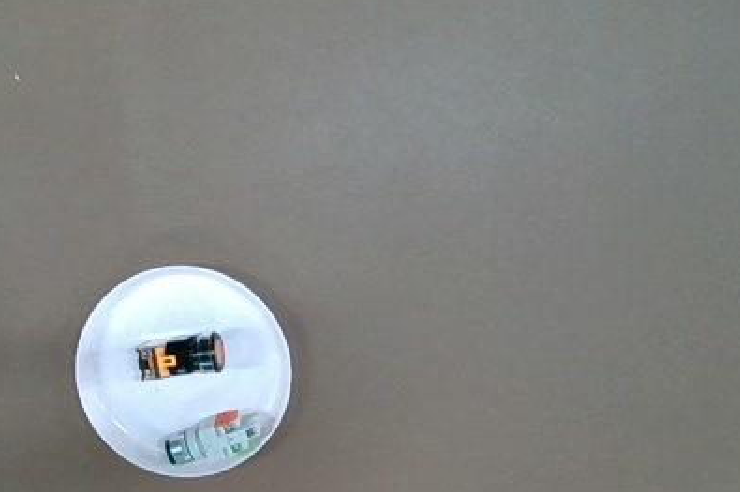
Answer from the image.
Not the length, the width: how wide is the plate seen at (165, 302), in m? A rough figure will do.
0.18
